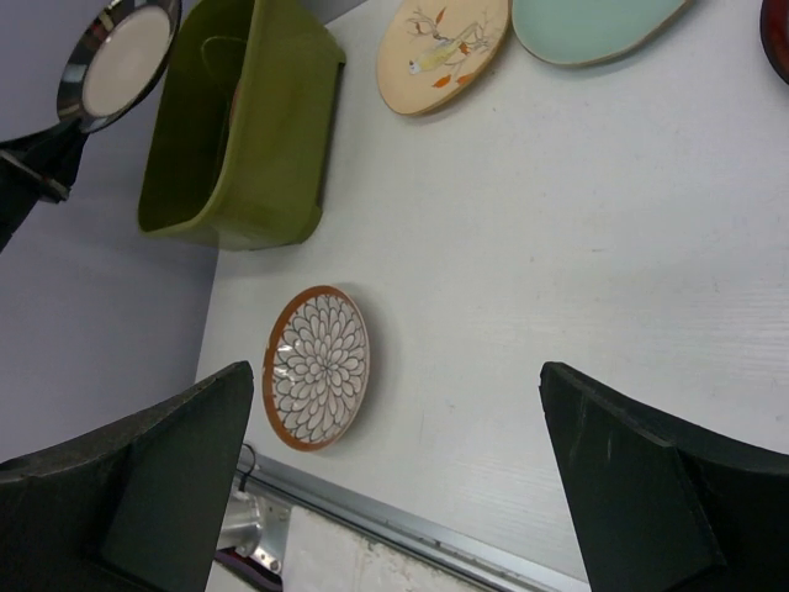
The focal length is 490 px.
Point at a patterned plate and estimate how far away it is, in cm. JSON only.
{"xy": [316, 364], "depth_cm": 62.6}
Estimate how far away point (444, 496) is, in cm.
47.3
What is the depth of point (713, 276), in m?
0.355
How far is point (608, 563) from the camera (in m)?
0.102
